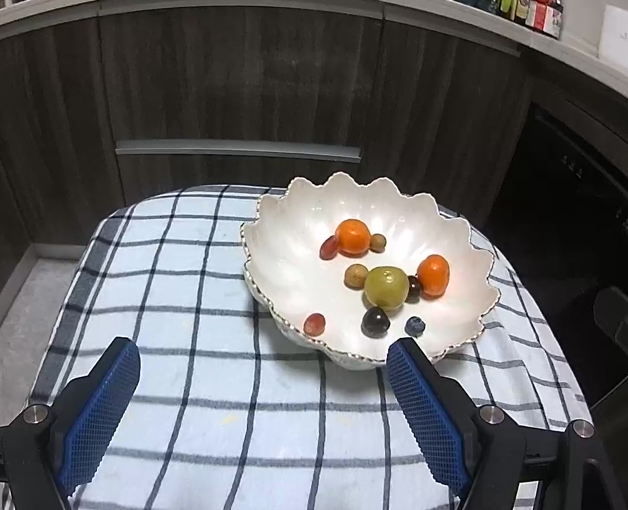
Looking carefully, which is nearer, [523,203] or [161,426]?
[161,426]

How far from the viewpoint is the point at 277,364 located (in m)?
0.329

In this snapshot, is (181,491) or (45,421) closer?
(45,421)

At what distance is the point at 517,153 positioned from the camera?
2.541ft

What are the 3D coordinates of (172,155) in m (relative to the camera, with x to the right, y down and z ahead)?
(-0.326, -0.234, 0.768)

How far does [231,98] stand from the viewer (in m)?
0.697

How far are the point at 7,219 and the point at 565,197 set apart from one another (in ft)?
4.672

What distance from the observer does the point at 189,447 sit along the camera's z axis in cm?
25.1

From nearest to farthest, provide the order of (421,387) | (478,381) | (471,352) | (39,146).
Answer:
(421,387)
(478,381)
(471,352)
(39,146)

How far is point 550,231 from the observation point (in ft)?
2.223

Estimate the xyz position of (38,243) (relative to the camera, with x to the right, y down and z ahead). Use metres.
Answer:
(-0.868, -0.031, 0.892)

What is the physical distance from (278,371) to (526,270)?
714 millimetres

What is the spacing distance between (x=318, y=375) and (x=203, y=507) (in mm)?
161

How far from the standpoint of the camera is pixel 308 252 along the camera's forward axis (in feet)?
1.443

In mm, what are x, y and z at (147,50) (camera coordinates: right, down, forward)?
(-329, -424, 592)

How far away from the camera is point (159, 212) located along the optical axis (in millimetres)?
464

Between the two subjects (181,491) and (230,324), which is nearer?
(181,491)

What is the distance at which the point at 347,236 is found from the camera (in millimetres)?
430

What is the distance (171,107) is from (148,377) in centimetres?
61.2

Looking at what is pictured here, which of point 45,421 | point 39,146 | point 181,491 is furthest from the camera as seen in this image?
point 39,146

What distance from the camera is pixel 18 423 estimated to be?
0.178ft

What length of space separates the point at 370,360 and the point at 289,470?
11.2 centimetres

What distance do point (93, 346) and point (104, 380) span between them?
0.906 feet
